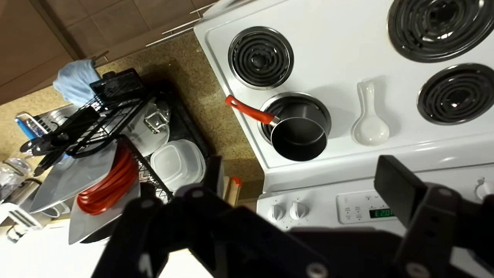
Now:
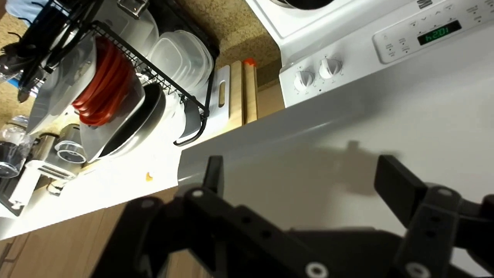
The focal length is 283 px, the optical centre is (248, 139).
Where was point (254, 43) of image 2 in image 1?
[245, 163]
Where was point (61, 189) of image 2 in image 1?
[20, 236]
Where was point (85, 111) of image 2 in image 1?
[85, 199]
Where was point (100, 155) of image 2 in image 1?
[81, 242]
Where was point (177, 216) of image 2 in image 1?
on the gripper
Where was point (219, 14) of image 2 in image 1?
[222, 135]
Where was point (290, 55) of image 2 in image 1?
[272, 184]
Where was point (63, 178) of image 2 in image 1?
[29, 227]
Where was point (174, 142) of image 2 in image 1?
hidden
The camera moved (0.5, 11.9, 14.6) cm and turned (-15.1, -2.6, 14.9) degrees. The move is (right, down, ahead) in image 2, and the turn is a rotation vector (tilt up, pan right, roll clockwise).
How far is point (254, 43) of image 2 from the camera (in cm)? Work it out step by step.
Same point in image 1: (245, 163)
Lens distortion: small
Without the rotation = (245, 163) rotated by (15.1, 2.6, -14.9) degrees = (254, 87)
Shift in y = 87 - 43 = 44 px
Pixels from centre = 87 - 139 = -52 px
Depth = (focal length * move down - pixels from centre * move ahead) / shift = (283 * 11.9 - (-52) * 14.6) / 44 = (3367.7 - (-759.2)) / 44 = 4126.9 / 44 = 93.8 cm
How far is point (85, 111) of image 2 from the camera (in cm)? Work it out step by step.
Same point in image 1: (85, 199)
Lens distortion: small
Without the rotation = (85, 199) rotated by (15.1, 2.6, -14.9) degrees = (117, 160)
Shift in y = 160 - 111 = 49 px
Pixels from centre = 160 - 139 = 21 px
Depth = (focal length * move down - pixels from centre * move ahead) / shift = (283 * 11.9 - 21 * 14.6) / 49 = (3367.7 - 306.6) / 49 = 3061.1 / 49 = 62.5 cm
